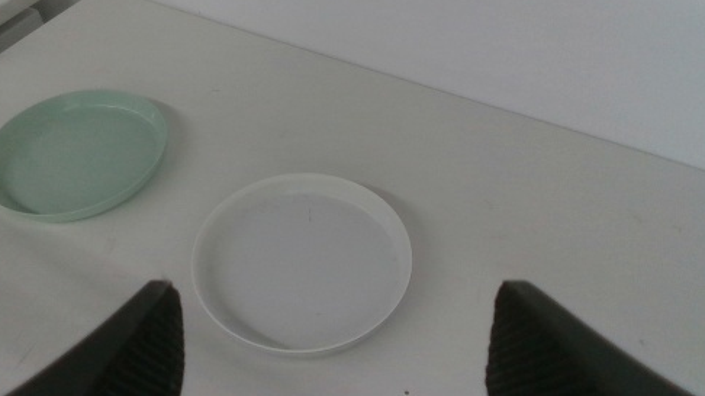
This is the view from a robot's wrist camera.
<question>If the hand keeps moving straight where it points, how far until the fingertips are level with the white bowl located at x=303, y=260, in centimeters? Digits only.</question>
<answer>39.5</answer>
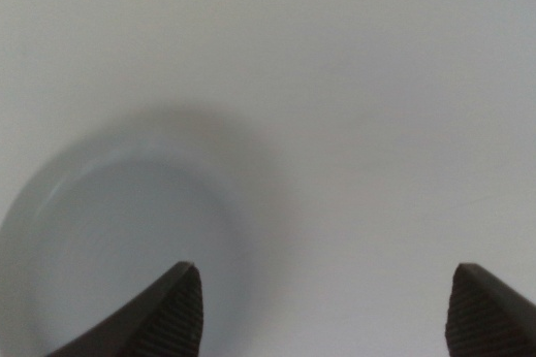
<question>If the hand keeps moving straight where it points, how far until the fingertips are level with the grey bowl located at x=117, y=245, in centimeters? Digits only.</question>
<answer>17.2</answer>
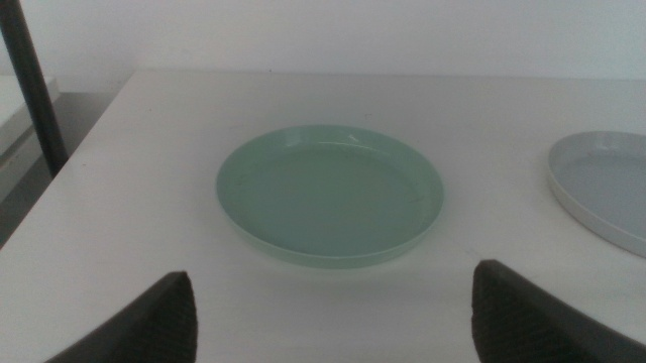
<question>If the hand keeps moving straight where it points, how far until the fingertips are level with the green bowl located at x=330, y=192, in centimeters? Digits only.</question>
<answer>25.2</answer>
